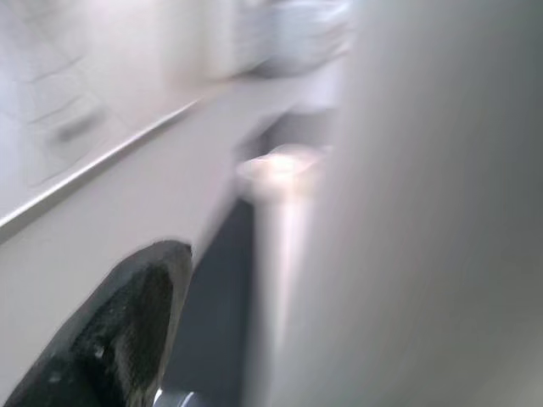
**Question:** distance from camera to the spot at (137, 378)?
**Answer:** The spot at (137, 378) is at a depth of 6.8 cm.

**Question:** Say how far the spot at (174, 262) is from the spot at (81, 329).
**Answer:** distance from the spot at (174, 262) to the spot at (81, 329) is roughly 3.0 cm

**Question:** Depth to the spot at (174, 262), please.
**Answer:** The distance from the camera to the spot at (174, 262) comes out to 8.8 cm.

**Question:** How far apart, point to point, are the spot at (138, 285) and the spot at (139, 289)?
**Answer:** The Euclidean distance from the spot at (138, 285) to the spot at (139, 289) measures 0.1 cm.

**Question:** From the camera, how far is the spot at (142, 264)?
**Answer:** Seen from the camera, the spot at (142, 264) lies at a depth of 7.7 cm.

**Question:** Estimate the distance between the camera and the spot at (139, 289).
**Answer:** The distance between the lens and the spot at (139, 289) is 7.1 cm.

